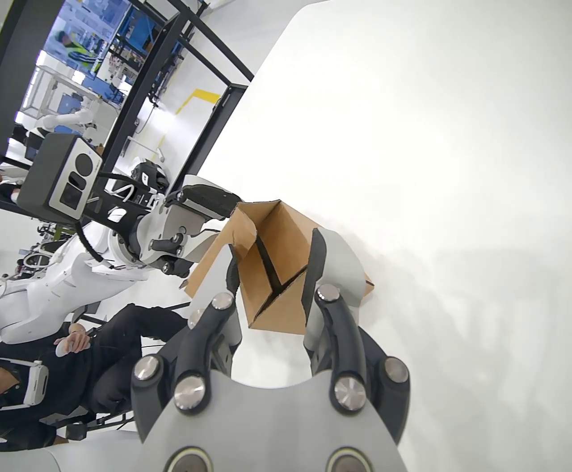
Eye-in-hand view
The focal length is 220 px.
Distance from camera to pixel 110,435: does it exceed 30cm? Write 1 for yes and 0 for no. 1
Distance from camera to pixel 260,28: does it exceed 70cm? Write 1 for yes and 0 for no. 1
Distance from camera to pixel 398,225: does it exceed 50cm? Write 1 for yes and 0 for no. 0
Distance from camera to pixel 168,119: does it exceed 200cm? Write 1 for yes and 0 for no. 1
